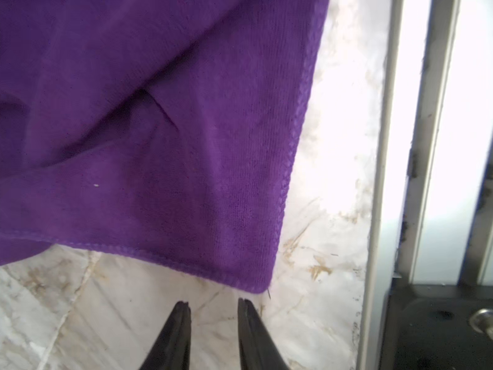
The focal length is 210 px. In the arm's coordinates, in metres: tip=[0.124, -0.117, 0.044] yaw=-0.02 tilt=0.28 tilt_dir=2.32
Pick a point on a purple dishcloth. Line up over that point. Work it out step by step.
Purple dishcloth: at (156, 88)
Spot straight below the gripper: (224, 273)
Offset right in the picture ~ -0.035 m
Offset up in the picture ~ 0.091 m
Picture right, in the arm's axes = (cos(yaw), sin(yaw)) = (cos(-0.02), sin(-0.02)) = (1.000, -0.020)
Picture up, in the arm's axes = (-sin(yaw), cos(yaw)) = (0.020, 1.000)
Move = offset right * picture right + offset up * picture up = -0.035 * (1.000, -0.020) + 0.091 * (0.020, 1.000) = (-0.033, 0.092) m
Target = tip + move = (0.124, -0.117) + (-0.033, 0.092) = (0.091, -0.025) m
Length of the move = sqrt((-0.033)**2 + 0.092**2) = 0.098 m
Lined up to begin with (within 0.02 m)? 0.098 >= 0.02, so no
